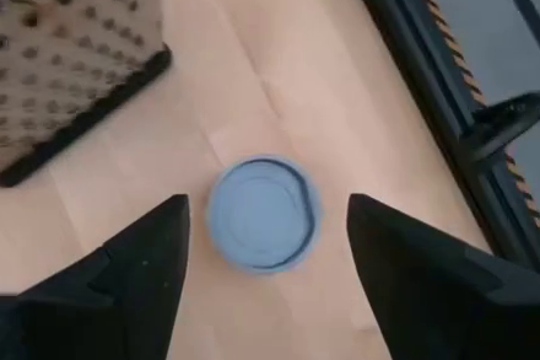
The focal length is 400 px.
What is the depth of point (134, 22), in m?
0.19
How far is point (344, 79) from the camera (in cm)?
27.5
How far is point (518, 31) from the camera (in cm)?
84.9
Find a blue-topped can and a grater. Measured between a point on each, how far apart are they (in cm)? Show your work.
Blue-topped can: at (260, 211), depth ≈ 22.9 cm
Grater: at (1, 44), depth ≈ 13.5 cm
Difference across the image ≈ 11.9 cm
Depth difference = 22.9 - 13.5 = 9.4 cm
Total distance = √(difference across the image² + depth difference²) = √(11.9² + 9.4²) = 15.2 cm
